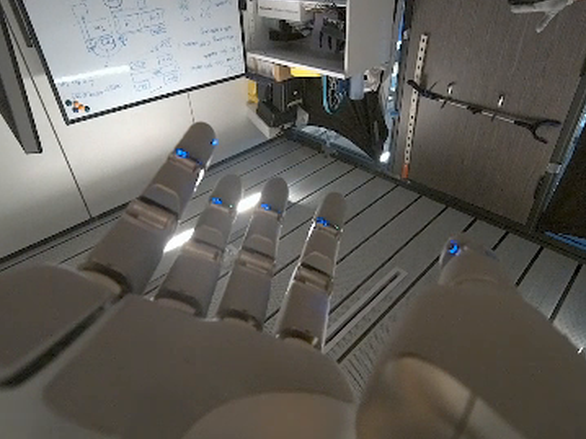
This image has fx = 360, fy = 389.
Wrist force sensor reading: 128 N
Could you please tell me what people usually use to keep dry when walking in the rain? An umbrella or a raincoat
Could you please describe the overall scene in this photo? A pale robotic hand with its fingers spread is held over a grey slatted surface in what looks like a workshop or lab. Behind it are light panels, a board with writing, a shelf holding equipment, and a dark panel on the right.
I'm trying to figure out if the spot at (435, 118) or the whiteboard located at (126, 12) is closer to the camera. Which? Tell me briefly. The whiteboard located at (126, 12).
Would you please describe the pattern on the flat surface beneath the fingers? It has long, parallel dark grooves running across it.
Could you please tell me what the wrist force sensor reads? 128 N
Find out if the spot at (33, 100) is farther than 5 meters from the camera no
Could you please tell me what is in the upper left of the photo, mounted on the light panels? It is a whiteboard with handwriting and diagrams on it.
